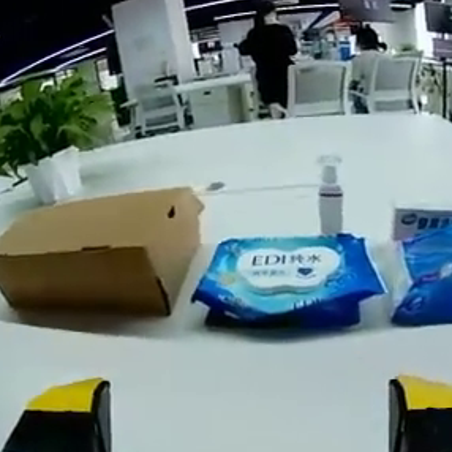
**What's the real length of the blue wipes pack at pixel (307, 282), longest dimension in cm? Digits only.**
18.3

